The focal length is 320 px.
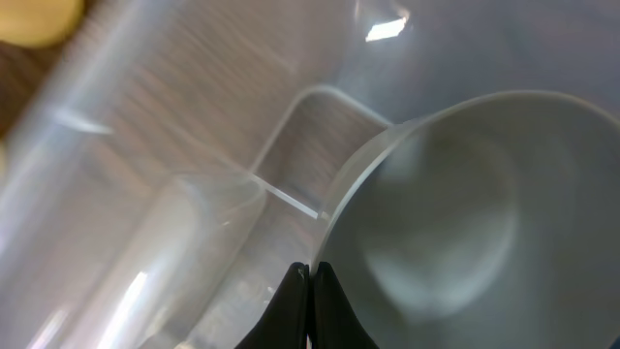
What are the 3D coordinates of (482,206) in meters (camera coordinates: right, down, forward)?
(0.078, 0.015, 0.139)

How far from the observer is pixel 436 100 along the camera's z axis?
0.19m

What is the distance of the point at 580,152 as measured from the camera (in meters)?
0.12

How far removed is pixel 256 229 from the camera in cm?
18.4

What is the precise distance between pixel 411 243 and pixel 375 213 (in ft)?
0.07

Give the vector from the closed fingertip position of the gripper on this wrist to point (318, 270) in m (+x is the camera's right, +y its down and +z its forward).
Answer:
(0.003, -0.008, -0.008)

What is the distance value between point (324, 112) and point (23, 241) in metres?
0.19

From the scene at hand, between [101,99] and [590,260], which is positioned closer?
[590,260]

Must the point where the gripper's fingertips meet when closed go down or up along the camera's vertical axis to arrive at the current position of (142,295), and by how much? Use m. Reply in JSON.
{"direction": "down", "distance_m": 0.036}

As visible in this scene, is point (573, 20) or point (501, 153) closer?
point (501, 153)

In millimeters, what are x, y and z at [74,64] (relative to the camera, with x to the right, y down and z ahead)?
(-138, -64, 185)

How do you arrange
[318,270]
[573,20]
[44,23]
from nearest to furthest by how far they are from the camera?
[318,270] → [44,23] → [573,20]

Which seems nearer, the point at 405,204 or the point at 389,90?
the point at 405,204

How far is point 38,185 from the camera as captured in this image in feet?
0.59

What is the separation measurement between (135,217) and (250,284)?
78mm

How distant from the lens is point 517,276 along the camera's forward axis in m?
0.14

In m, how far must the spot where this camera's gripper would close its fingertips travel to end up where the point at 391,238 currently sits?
0.06

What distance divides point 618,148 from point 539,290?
64 mm

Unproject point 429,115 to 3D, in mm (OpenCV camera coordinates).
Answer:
(75, -35, 193)

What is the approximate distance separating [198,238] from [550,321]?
17.5cm

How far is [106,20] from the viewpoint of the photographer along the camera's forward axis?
18.7 cm

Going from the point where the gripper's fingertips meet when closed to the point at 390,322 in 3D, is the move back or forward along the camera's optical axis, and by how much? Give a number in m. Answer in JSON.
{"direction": "forward", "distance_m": 0.037}

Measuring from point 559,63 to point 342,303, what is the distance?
0.22 m

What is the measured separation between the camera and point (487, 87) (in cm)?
19.6

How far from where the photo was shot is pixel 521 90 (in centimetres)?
19.7

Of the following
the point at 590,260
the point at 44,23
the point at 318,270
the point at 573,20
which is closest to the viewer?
the point at 318,270

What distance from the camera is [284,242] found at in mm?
184
